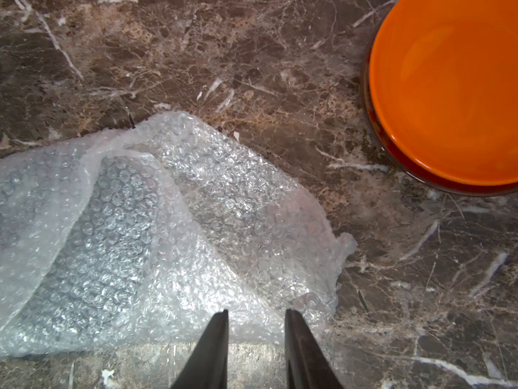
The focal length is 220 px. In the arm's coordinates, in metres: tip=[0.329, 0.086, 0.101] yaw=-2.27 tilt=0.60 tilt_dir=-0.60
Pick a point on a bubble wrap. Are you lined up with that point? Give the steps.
Bubble wrap: at (112, 234)
Going straight down, the gripper lands at: (262, 279)
Gap right in the picture ≈ -0.133 m
Gap up in the picture ≈ 0.033 m
Picture right, in the arm's axes = (cos(yaw), sin(yaw)) = (cos(-2.27), sin(-2.27)) = (-0.644, -0.765)
Picture up, in the arm's axes = (-sin(yaw), cos(yaw)) = (0.765, -0.644)
Move = gap right × picture right + gap up × picture up = -0.133 × (-0.644, -0.765) + 0.033 × (0.765, -0.644) = (0.111, 0.080) m
New position = tip + move = (0.329, 0.086) + (0.111, 0.080) = (0.440, 0.166) m
Length of the move = √(0.111² + 0.080²) = 0.137 m
Lined up (within 0.02 m)? 0.137 ≥ 0.02, so no
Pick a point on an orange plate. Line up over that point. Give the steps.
Orange plate: at (468, 65)
Going straight down, the gripper lands at: (262, 279)
Gap right in the picture ≈ 0.162 m
Gap up in the picture ≈ 0.157 m
Picture right, in the arm's axes = (cos(yaw), sin(yaw)) = (cos(-2.27), sin(-2.27)) = (-0.644, -0.765)
Picture up, in the arm's axes = (-sin(yaw), cos(yaw)) = (0.765, -0.644)
Move = gap right × picture right + gap up × picture up = 0.162 × (-0.644, -0.765) + 0.157 × (0.765, -0.644) = (0.016, -0.225) m
New position = tip + move = (0.329, 0.086) + (0.016, -0.225) = (0.345, -0.139) m
Length of the move = √(0.016² + (-0.225)²) = 0.226 m
Already lined up (within 0.02 m)? 0.226 ≥ 0.02, so no
